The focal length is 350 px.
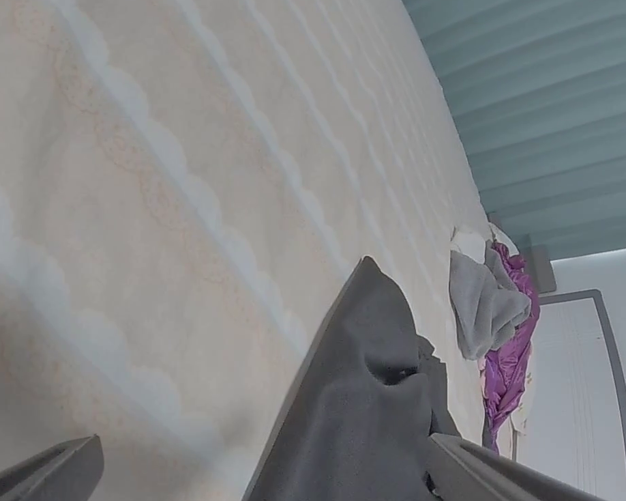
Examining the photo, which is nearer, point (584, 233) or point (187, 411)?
point (187, 411)

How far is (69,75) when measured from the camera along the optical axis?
4.17 inches

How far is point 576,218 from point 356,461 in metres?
1.952

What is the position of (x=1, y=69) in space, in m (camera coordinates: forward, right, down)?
(0.083, -0.101, -0.063)

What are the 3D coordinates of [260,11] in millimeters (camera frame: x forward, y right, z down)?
(235, -35, -179)

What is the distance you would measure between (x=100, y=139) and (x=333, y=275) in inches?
6.41

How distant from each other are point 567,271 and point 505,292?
5.024 feet

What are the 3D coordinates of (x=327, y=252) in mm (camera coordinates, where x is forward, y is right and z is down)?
(235, 10, 1)

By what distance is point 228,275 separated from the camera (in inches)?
6.16

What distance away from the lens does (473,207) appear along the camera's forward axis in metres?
1.041

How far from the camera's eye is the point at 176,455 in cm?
11.2

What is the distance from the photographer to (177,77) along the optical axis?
0.507 feet

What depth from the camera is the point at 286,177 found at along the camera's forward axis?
21.4cm

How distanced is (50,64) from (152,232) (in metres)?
0.075

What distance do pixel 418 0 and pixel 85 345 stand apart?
168.9 centimetres

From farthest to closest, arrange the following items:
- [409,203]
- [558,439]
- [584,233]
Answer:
[584,233] > [558,439] > [409,203]

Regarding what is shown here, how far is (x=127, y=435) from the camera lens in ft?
0.323

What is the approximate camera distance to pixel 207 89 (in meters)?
0.172

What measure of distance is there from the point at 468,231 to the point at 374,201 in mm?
377

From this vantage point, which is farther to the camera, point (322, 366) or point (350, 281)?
point (350, 281)

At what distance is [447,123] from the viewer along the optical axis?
1037mm

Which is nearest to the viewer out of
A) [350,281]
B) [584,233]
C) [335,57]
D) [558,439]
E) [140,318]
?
[140,318]

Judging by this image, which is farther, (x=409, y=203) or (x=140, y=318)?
(x=409, y=203)
